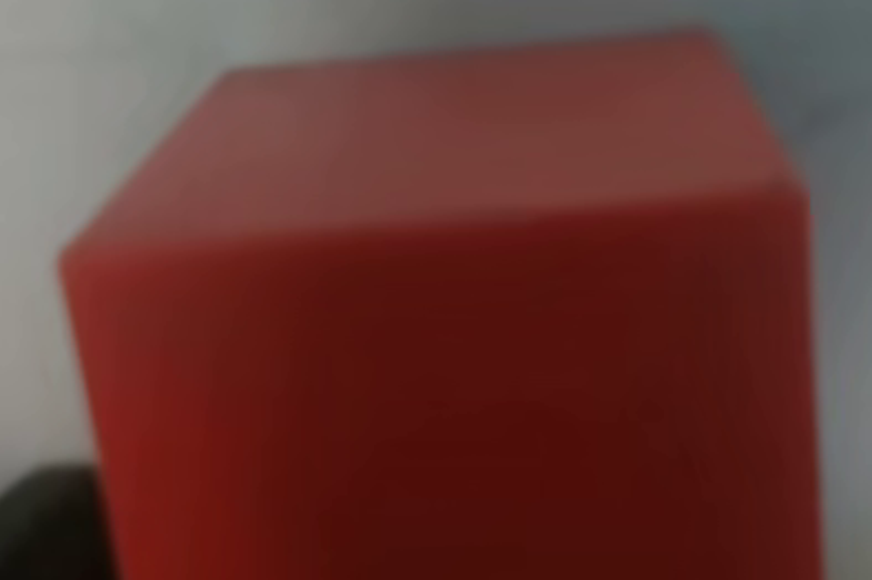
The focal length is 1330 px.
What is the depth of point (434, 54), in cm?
10.7
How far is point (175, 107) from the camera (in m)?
0.109
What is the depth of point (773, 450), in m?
0.077
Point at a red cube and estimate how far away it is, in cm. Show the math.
Location: (463, 381)
Opposite edges: (90, 398), (813, 369)
Apparent size = sqrt((813 - 90)^2 + (398 - 369)^2) = 724 px
Actual size: about 4.0 cm
Depth = focal length * actual size / apparent size = 1330 * 4.0 / 724 = 7.3 cm
